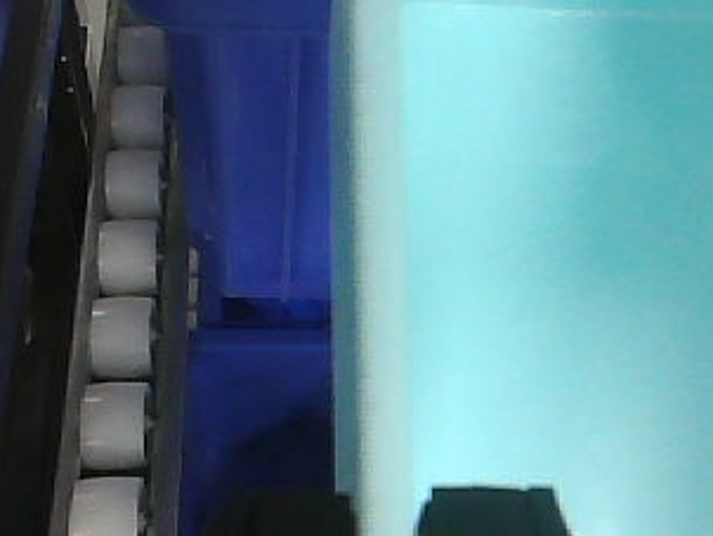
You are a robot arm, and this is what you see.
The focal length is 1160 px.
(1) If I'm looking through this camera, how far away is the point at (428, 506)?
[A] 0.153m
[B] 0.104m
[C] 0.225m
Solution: B
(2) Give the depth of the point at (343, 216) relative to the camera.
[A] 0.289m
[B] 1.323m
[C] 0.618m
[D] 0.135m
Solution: D
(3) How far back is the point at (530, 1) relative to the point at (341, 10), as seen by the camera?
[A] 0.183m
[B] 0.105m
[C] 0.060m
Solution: B
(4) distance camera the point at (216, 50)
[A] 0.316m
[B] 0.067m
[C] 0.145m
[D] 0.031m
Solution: A
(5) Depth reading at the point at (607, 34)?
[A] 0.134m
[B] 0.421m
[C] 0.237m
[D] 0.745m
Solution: C
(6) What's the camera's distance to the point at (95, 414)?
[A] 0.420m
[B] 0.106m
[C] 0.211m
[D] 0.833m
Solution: A
